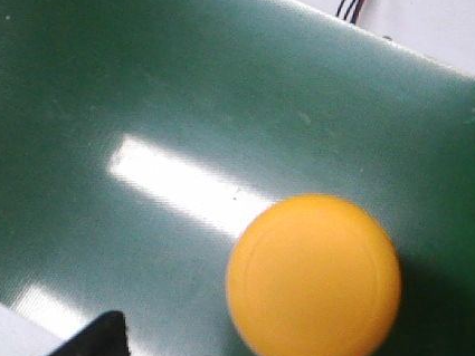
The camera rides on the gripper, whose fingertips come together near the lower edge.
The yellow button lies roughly 1.7 cm from the fingertips.
